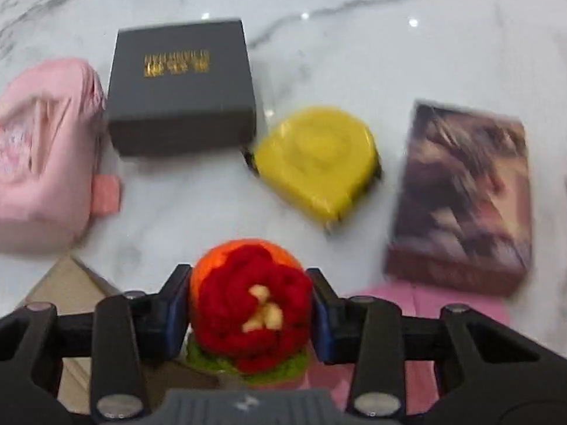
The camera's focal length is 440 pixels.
Question: Looking at this image, is the book located at (461, 190) placed to the right or the left of the yellow tape measure located at (315, 162)?
Answer: right

Question: Tell me the move, in the camera's own directions (left/right, up/down, forward/back), that brings the crocheted flower located at (251, 317) to where the book located at (461, 190) is. In metres, please.
Answer: 0.080 to the right, 0.031 up, 0.045 forward

Question: Is the 0.04 m opening of the gripper too small for the yellow tape measure located at (315, 162)? Write 1 for yes and 0 for no.
Answer: 1

Question: Keeping the book located at (461, 190) where it is, which way must the pink pouch located at (29, 155) be moved to reach it, right or left?
Answer: right

Question: In the wrist camera image, does the dark grey box located at (181, 86) need to be moved right or left to be at the pink pouch located at (29, 155)?
Answer: left

